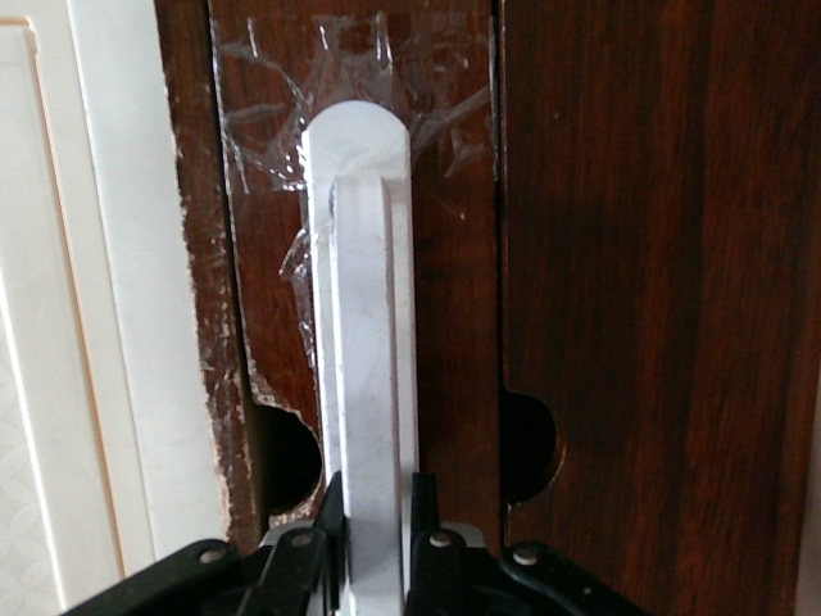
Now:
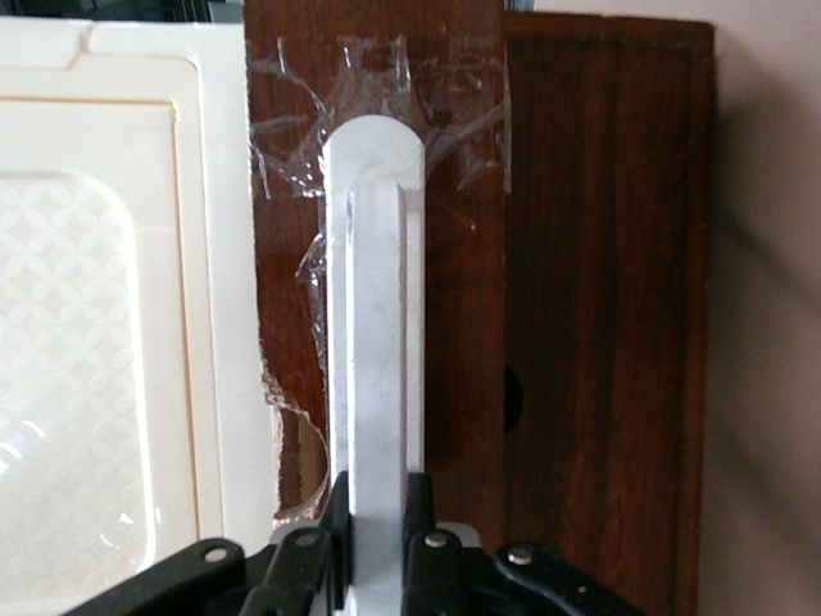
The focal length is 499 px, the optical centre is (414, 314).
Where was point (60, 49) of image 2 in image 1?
out of view
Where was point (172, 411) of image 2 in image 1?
[84, 473]
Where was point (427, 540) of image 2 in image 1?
on the gripper
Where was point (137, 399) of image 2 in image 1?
[35, 460]
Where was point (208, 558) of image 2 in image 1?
on the gripper
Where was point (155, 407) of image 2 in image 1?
[61, 469]
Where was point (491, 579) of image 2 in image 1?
on the gripper
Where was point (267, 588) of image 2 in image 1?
on the gripper
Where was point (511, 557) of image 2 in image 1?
on the gripper
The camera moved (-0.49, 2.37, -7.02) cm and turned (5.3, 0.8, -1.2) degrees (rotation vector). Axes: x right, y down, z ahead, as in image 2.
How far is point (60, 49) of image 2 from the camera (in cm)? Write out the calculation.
Match in image 1: out of view, so can't triangulate
Depth ≈ 21.0 cm
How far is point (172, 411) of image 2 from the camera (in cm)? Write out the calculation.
Match in image 1: (84, 473)
Lens distortion: small
Without the rotation = (84, 473) rotated by (-5.3, -0.8, 1.2) degrees = (58, 520)
Disparity in x = 58 - 172 = -114 px
Pixels from centre = 58 - 414 = -356 px
Depth = (focal length · move right - pixels from centre · move ahead) / disparity = (499 · (-0.49) - (-356) · (-7.02)) / (-114) = (-244.51 - 2499.12) / (-114) = -2743.63 / (-114) = 24.1 cm
